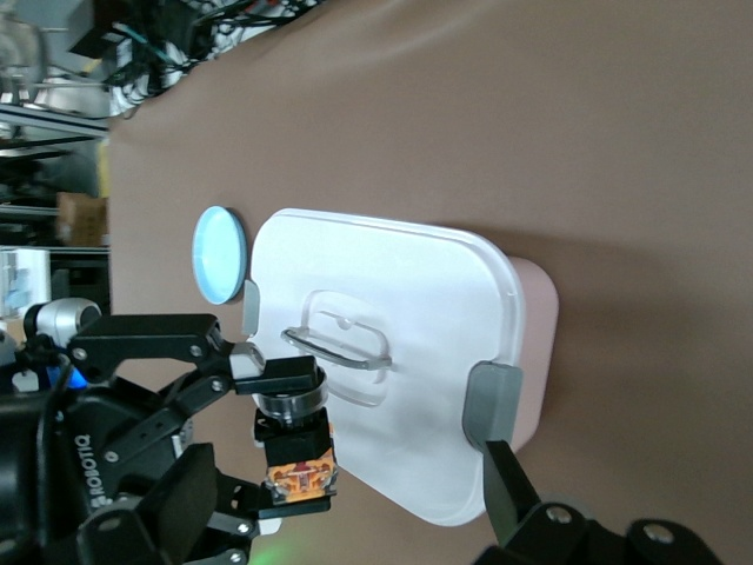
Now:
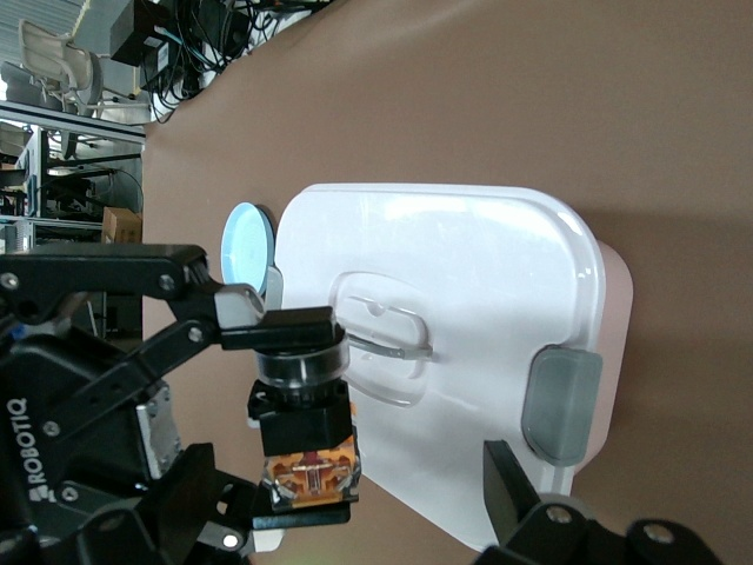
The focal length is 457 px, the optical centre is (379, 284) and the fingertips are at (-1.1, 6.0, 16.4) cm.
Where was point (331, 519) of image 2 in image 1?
[316, 509]
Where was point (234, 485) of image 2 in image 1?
[242, 486]
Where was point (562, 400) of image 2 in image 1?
[492, 406]
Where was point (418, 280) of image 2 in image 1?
[379, 302]
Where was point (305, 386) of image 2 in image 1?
[296, 417]
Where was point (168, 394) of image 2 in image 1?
[191, 423]
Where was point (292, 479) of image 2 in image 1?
[287, 482]
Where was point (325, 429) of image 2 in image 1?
[312, 446]
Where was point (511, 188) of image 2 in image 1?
[454, 231]
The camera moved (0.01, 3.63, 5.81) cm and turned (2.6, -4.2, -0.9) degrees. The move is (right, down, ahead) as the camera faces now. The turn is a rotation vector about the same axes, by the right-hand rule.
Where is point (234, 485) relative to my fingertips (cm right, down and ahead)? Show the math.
Match in image 1: (242, 486)
Lens distortion: small
With the camera's turn undone = (242, 486) rotated by (-2.6, 4.2, 0.9) degrees = (272, 505)
Shift in x = 272 − 234 = 38 px
Pixels from centre = 272 − 379 = -107 px
Depth = (focal length × move right − pixels from centre × move ahead) / shift = (457 × 0.01 − (-107) × 5.81) / 38 = (4.57 − (-621.67)) / 38 = 626.24 / 38 = 16.5 cm
Right of the camera = (x − centre x) × depth / focal length = (234 − 379) × 16.5 / 457 = -5.2 cm
Down from the camera = (y − centre y) × depth / focal length = (485 − 284) × 16.5 / 457 = 7.3 cm
Offset = (right, down, depth) − fingertips = (-5.2, 7.3, 16.5) − (-1.1, 6.0, 16.4) = (-4.1, 1.3, 0.1) cm
Between the fingers? maybe
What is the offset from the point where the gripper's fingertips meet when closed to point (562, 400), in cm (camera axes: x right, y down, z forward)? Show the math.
Match in image 1: (492, 406)
Lens distortion: small
With the camera's turn undone = (492, 406) rotated by (-2.6, 4.2, 0.9) degrees = (528, 433)
Shift in x = 528 − 562 = -34 px
Pixels from centre = 528 − 379 = 149 px
Depth = (focal length × move right − pixels from centre × move ahead) / shift = (457 × 0.01 − 149 × 5.81) / (-34) = (4.57 − 865.69) / (-34) = -861.12 / (-34) = 25.3 cm
Right of the camera ≈ 10.3 cm
Down from the camera ≈ 6.5 cm
Offset = (right, down, depth) − fingertips = (10.3, 6.5, 25.3) − (-1.1, 6.0, 16.4) = (11.4, 0.5, 8.9) cm
Between the fingers? no
